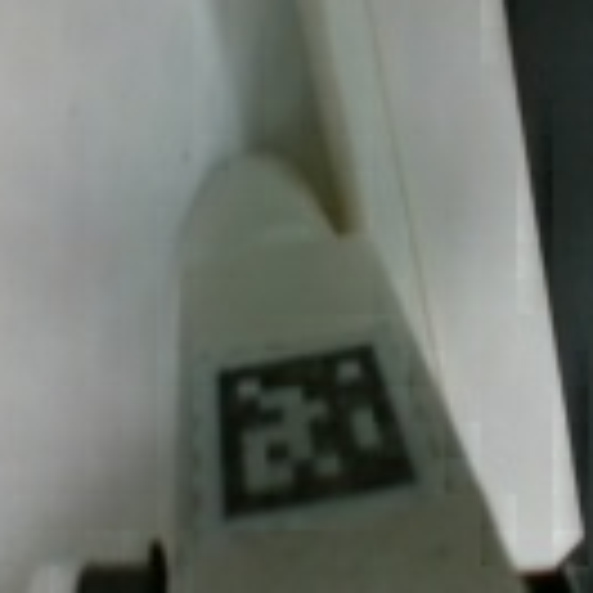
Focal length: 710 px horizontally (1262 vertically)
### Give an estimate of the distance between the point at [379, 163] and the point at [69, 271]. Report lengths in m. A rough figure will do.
0.06 meters

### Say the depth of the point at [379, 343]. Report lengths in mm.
82 millimeters

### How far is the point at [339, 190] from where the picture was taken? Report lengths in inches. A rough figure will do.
5 inches

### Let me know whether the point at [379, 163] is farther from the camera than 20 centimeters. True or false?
false

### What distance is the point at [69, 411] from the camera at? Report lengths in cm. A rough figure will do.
14 centimeters

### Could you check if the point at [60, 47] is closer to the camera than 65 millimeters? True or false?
false

